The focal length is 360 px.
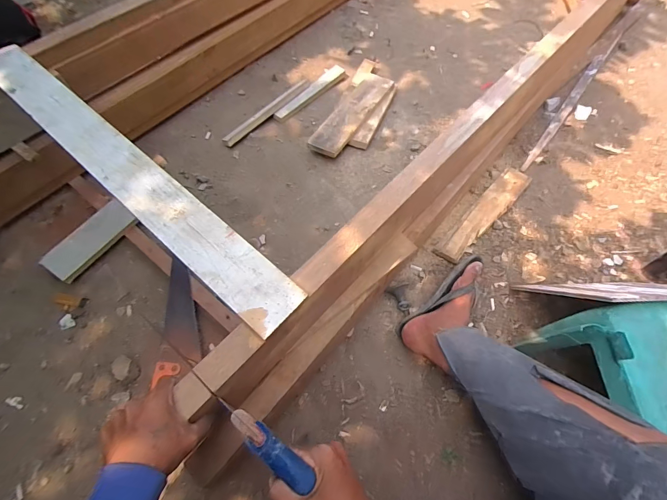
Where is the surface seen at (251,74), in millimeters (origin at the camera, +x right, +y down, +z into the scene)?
(-255, -549, 1151)

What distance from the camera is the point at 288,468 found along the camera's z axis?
38.0 centimetres

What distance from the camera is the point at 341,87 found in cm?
116.3

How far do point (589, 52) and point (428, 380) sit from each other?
121.0cm

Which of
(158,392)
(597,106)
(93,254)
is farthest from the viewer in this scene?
(597,106)

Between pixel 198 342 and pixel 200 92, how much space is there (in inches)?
28.76

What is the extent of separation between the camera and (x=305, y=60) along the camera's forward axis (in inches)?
46.98

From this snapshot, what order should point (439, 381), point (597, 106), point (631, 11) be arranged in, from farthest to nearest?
point (631, 11), point (597, 106), point (439, 381)

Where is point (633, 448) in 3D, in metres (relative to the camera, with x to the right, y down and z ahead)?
(0.375, 0.249, 0.437)

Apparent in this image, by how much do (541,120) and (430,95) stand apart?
1.115ft

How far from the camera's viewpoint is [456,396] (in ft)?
2.40

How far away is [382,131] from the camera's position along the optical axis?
42.61 inches

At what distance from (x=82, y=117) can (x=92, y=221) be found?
0.915 ft

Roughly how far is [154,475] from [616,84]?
1.55 meters

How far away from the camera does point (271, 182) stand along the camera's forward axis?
3.281 feet

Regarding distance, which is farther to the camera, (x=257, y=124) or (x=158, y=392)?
(x=257, y=124)

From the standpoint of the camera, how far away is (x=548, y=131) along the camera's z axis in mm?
1079

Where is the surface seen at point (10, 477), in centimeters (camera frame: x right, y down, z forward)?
(-58.0, 41.1, 63.3)

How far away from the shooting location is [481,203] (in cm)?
93.6

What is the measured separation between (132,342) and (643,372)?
908 millimetres

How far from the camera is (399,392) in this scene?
0.74 meters

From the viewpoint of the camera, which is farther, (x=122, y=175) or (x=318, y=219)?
(x=318, y=219)

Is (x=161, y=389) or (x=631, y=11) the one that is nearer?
(x=161, y=389)
